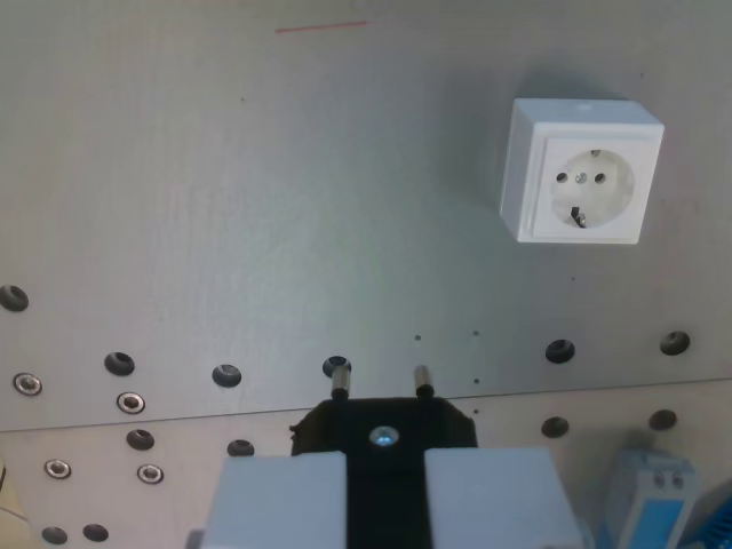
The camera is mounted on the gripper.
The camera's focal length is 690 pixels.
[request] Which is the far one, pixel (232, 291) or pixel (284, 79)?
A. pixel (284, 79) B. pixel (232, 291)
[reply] B
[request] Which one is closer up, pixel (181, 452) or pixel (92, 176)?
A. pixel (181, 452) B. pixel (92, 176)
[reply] B
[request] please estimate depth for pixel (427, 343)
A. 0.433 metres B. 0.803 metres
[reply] A
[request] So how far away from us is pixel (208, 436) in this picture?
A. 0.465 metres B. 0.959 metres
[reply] A
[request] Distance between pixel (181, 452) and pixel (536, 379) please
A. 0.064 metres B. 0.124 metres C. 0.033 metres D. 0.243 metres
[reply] D
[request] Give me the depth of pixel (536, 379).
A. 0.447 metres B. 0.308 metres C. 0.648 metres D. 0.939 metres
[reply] A
